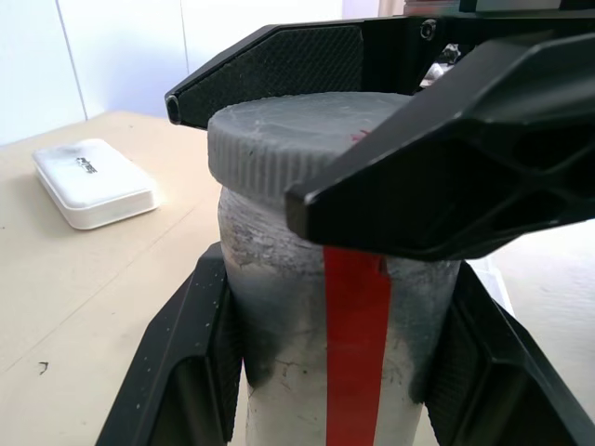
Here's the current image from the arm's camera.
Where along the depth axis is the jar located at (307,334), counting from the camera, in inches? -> 2.4 inches.
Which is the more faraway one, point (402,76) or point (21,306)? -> Point (21,306).
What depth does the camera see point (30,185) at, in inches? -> 17.0 inches.
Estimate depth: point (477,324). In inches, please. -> 2.4 inches.
